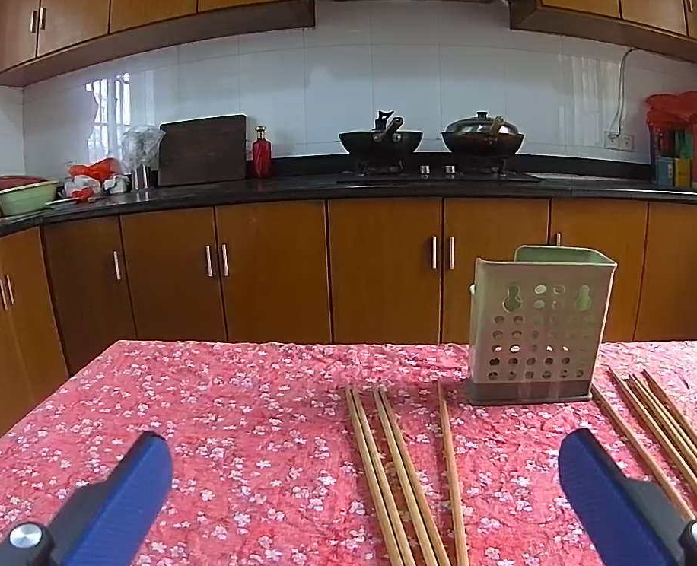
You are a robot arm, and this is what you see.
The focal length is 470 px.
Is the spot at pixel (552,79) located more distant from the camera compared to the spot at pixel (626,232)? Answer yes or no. Yes
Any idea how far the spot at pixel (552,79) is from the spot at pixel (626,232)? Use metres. 0.86
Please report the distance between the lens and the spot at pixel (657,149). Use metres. 1.83
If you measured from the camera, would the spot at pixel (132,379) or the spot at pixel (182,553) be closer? spot at pixel (182,553)
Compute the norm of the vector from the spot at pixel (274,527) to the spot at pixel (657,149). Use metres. 2.32
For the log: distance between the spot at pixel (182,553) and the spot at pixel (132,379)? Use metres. 0.29
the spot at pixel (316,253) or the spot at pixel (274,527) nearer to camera spot at pixel (274,527)
